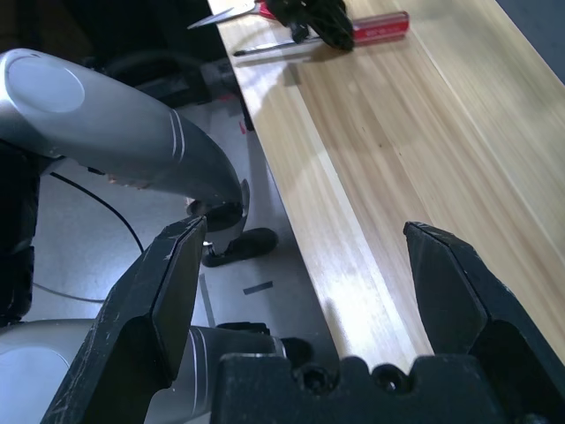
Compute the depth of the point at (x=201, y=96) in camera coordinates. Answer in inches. ~40.3 in
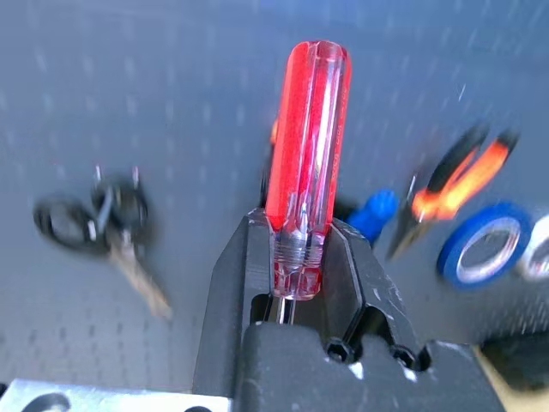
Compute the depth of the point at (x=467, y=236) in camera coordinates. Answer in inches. ~14.2 in
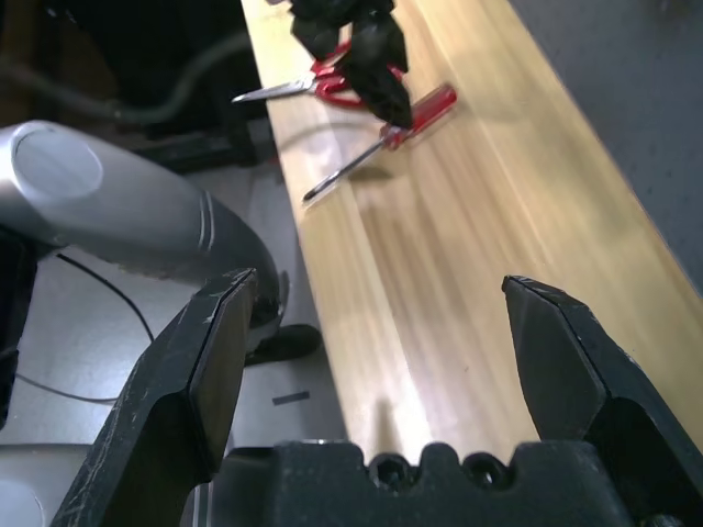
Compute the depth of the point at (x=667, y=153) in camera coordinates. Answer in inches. ~13.0 in
